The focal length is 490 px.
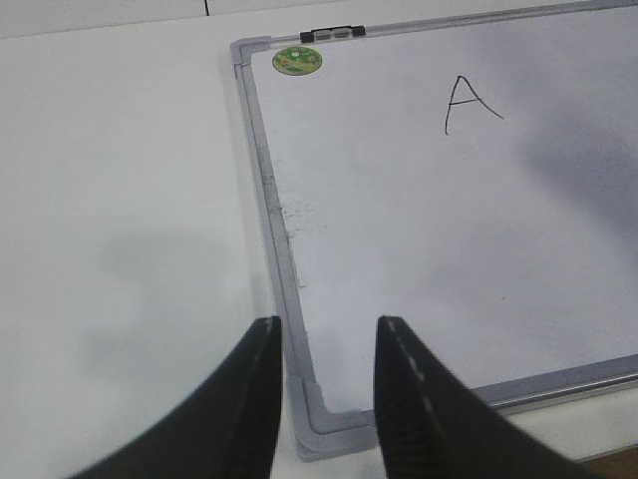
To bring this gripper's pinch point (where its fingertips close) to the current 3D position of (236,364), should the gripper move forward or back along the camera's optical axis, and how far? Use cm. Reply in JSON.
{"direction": "back", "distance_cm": 2.8}

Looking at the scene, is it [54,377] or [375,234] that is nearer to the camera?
[54,377]

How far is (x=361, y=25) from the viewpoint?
583 mm

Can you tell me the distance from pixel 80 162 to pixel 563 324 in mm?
410

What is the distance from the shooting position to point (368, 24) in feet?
1.922

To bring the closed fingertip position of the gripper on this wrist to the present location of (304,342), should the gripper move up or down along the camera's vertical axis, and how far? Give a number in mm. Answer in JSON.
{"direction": "down", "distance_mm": 44}

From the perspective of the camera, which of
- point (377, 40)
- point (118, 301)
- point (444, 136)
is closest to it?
point (118, 301)

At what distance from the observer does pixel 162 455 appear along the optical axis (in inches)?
2.56

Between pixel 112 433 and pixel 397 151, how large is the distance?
1.014 ft

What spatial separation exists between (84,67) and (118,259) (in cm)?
26.8

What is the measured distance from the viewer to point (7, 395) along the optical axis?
30.9 cm

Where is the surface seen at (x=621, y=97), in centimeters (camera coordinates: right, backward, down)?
(30.0, -49.2, -12.5)

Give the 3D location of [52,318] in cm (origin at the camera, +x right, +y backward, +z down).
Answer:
(-18.4, -34.2, 6.6)

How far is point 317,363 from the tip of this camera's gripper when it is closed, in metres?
0.203

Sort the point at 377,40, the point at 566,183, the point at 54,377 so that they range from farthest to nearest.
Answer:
the point at 377,40
the point at 566,183
the point at 54,377

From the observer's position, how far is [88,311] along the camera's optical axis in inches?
13.60

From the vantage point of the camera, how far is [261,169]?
0.431 metres

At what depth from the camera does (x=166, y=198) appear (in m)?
0.414

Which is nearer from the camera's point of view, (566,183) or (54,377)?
(54,377)

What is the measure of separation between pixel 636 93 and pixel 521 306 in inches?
11.88

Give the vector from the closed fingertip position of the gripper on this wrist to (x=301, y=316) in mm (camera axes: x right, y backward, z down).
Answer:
(-15, -217, 29)

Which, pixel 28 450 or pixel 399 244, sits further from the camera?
pixel 399 244

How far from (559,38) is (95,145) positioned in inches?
20.00

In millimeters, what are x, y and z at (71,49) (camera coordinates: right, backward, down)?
(-276, -551, -193)

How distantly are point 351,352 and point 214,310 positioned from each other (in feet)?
0.330

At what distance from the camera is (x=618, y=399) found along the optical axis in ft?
1.007

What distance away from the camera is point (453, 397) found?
3.22 inches
